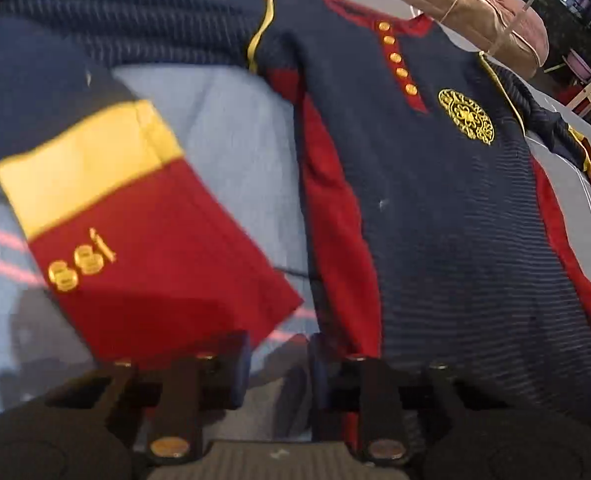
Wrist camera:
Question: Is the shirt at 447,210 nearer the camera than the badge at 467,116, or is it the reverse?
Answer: The shirt

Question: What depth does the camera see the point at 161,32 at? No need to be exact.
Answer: 222 millimetres

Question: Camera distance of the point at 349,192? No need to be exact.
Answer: 216 millimetres

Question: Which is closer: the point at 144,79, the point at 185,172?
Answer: The point at 185,172

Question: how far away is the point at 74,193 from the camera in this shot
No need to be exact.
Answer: 150 millimetres

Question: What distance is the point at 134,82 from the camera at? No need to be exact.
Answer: 210 millimetres

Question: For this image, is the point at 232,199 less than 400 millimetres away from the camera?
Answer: Yep

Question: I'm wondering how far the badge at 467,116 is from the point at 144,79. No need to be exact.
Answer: 310 millimetres

